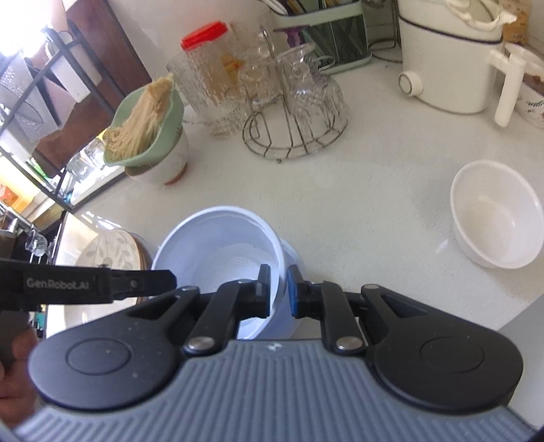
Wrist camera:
Work out how far the spot at pixel (98, 173) is from the camera's viewpoint. In millimeters, please.
=> 503
So which is further, the spot at pixel (372, 106) or the spot at pixel (386, 197)?
=> spot at pixel (372, 106)
Report the depth value at the spot at pixel (242, 189). In millimeters, please.
=> 340
What distance is the spot at pixel (406, 167) from the camera at, in millimeters?
=> 279
The spot at pixel (114, 225): more than 300 mm from the lens or not?
=> Yep
Find the depth of the spot at pixel (378, 134). In millimeters, please.
=> 321
